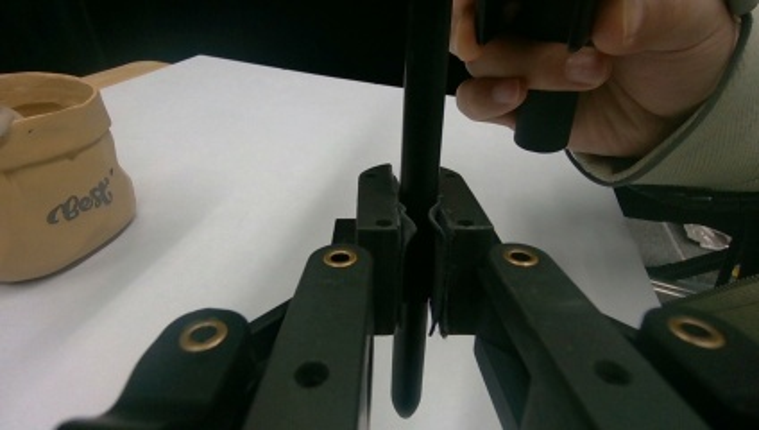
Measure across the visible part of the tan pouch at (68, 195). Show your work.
Actual span ≈ 9.9 cm
Opposite edges: (68, 76), (68, 266)
Span in pixels = 266 - 76 = 190 px
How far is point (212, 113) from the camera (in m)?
0.378
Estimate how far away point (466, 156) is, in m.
0.348
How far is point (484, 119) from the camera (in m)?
0.173
